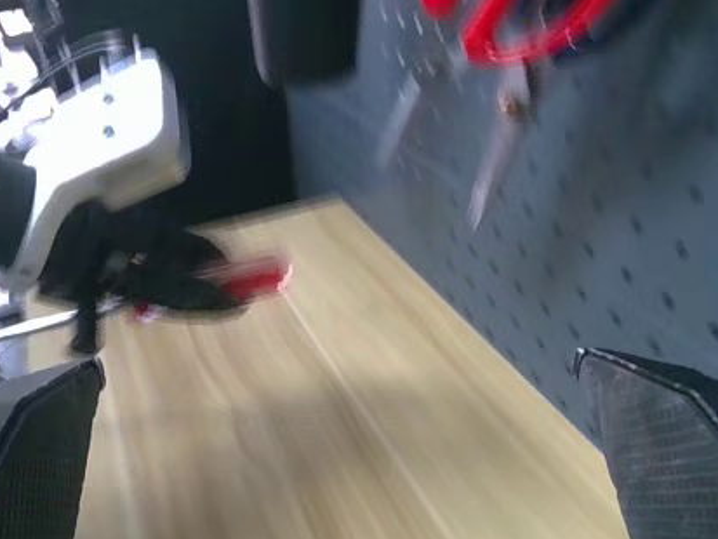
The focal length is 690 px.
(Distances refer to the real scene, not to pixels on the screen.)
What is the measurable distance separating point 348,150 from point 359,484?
0.332 metres

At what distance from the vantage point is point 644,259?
31.1 centimetres

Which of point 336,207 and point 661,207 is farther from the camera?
point 336,207

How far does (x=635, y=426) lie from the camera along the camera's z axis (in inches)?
3.63

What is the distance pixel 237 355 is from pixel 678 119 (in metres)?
0.279

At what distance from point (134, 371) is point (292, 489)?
5.85 inches

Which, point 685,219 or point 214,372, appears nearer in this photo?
point 685,219

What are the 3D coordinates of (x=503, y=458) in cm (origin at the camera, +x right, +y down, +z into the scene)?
(7.4, 9.8, 35.6)

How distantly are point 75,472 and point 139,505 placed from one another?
279 millimetres

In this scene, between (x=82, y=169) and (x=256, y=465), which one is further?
(x=256, y=465)

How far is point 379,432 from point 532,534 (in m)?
0.097

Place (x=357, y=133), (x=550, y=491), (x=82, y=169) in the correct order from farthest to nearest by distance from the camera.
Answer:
(x=357, y=133) → (x=550, y=491) → (x=82, y=169)

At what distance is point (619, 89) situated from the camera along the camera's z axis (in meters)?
0.296

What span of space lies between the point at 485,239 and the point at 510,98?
0.097m

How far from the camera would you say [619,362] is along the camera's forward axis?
0.098m

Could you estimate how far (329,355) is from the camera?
0.432 meters

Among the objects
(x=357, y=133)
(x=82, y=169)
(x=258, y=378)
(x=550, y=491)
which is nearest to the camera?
(x=82, y=169)

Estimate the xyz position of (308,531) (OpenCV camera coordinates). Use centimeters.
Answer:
(-2.4, 12.6, 32.0)

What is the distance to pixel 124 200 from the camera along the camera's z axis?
281mm

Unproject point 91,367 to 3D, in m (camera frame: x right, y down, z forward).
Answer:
(-0.039, 0.014, 0.096)

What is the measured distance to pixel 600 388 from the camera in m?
0.104

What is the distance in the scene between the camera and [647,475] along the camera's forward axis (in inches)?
3.49

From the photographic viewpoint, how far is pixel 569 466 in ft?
1.138
